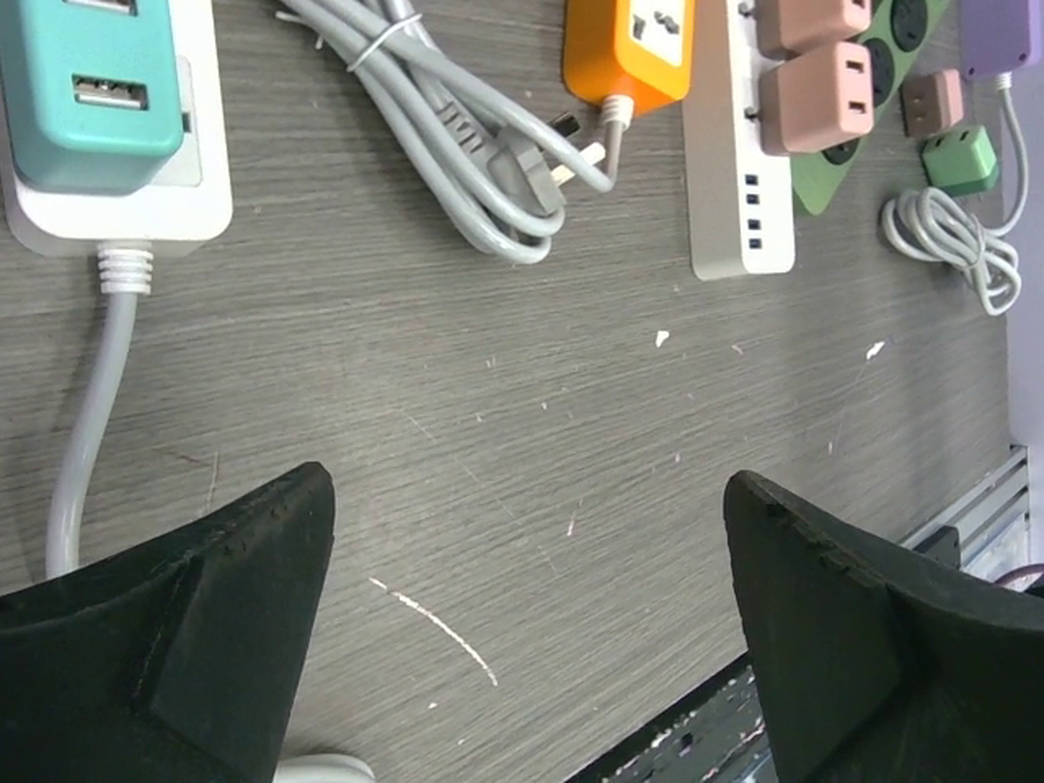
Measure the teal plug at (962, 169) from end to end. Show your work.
Actual size ≈ 5.0 cm
Edge pixels: (950, 130), (970, 192)
Size in the image = √((970 - 950)² + (192 - 130)²) = 65 px
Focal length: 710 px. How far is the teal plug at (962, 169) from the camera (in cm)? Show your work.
Depth = focal length × actual size / size in the image = 710 × 5.0 / 65 = 54.6 cm
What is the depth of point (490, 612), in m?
0.289
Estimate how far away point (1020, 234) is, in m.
0.680
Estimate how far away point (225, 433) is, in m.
0.221
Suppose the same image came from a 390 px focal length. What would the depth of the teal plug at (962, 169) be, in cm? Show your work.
Depth = focal length × actual size / size in the image = 390 × 5.0 / 65 = 30.0 cm
